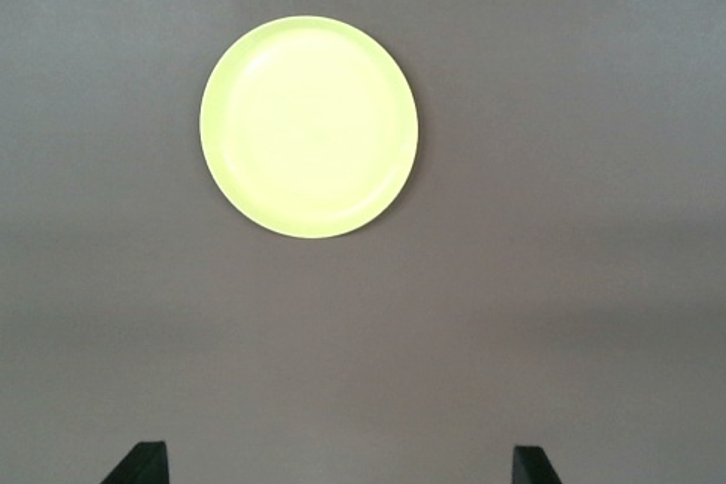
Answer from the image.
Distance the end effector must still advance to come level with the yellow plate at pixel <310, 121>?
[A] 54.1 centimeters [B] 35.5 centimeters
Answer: [B] 35.5 centimeters
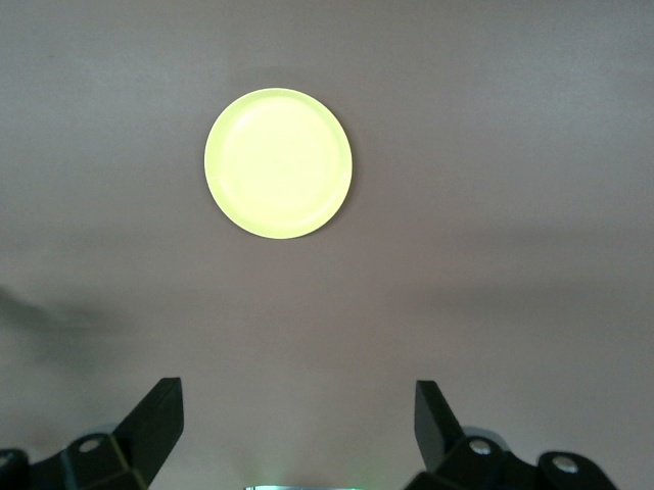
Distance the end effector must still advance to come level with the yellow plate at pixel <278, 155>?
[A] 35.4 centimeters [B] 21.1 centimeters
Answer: [A] 35.4 centimeters
